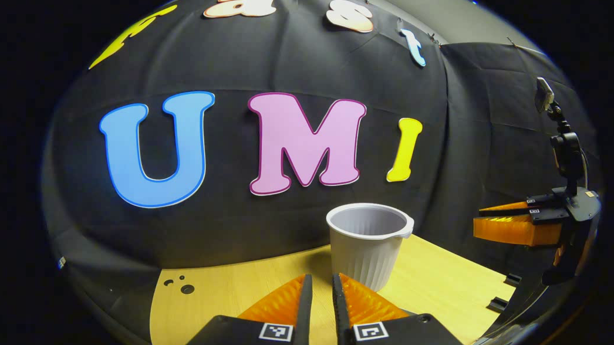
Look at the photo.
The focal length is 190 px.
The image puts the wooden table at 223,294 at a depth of 38.0 cm.
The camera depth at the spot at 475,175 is 67.8 cm.
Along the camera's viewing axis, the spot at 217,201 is 44.4 cm out.
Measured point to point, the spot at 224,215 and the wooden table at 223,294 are 26.1 cm apart.
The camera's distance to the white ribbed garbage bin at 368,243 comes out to 34.1 cm.
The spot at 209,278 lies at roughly 43.7 cm from the camera.
